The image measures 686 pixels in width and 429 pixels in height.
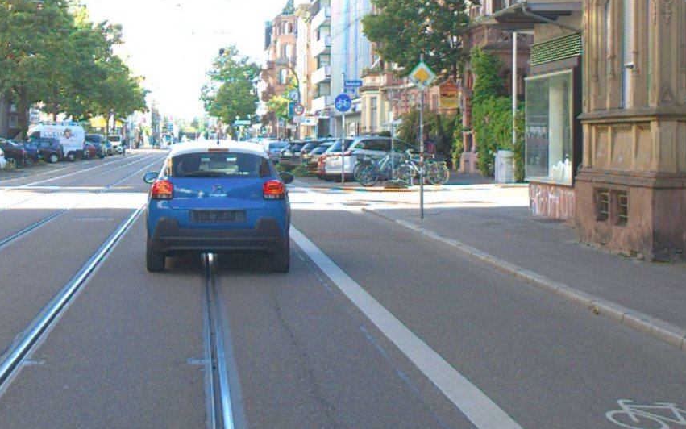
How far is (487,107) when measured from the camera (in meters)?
47.7

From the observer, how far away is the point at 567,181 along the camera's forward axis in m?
24.2

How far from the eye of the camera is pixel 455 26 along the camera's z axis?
52336 mm

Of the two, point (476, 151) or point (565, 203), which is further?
point (476, 151)

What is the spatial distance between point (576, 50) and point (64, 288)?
42.9ft

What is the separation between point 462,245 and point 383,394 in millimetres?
11628

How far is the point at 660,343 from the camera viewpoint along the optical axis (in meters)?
10.7

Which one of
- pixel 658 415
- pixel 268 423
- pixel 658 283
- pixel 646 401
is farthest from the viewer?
pixel 658 283

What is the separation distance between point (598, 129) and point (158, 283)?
322 inches

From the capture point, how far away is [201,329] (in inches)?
423

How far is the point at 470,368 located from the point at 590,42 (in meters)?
11.4

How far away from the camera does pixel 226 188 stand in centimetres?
1456

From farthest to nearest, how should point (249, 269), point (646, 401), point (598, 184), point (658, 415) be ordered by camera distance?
point (598, 184), point (249, 269), point (646, 401), point (658, 415)

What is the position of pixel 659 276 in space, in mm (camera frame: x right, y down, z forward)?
(3524, 655, 14933)

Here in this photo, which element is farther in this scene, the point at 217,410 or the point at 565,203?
the point at 565,203

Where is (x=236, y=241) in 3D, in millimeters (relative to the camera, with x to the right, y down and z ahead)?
(-1182, 289, 14433)

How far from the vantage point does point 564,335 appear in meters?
10.9

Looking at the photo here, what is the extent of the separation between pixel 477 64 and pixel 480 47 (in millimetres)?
732

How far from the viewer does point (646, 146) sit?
57.4 feet

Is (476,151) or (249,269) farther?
(476,151)

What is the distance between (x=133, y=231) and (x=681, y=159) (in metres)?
9.07

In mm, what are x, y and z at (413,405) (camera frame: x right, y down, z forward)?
(413, 1063, 7784)

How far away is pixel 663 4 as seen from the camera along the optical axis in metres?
16.6
